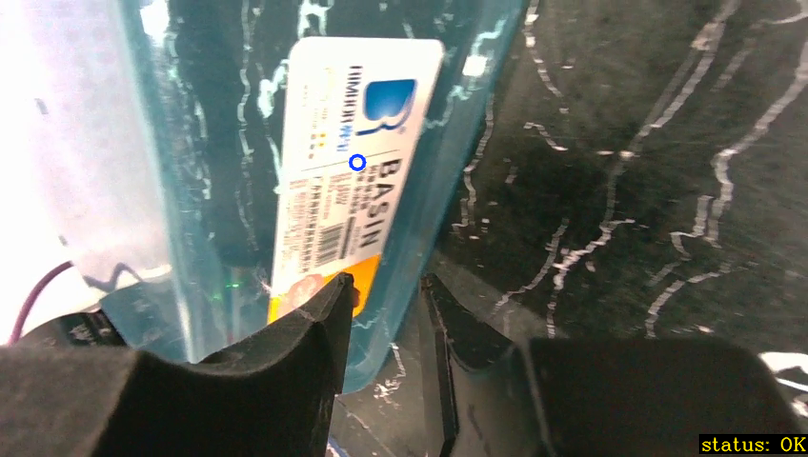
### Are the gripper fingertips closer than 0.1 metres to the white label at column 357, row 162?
Yes.

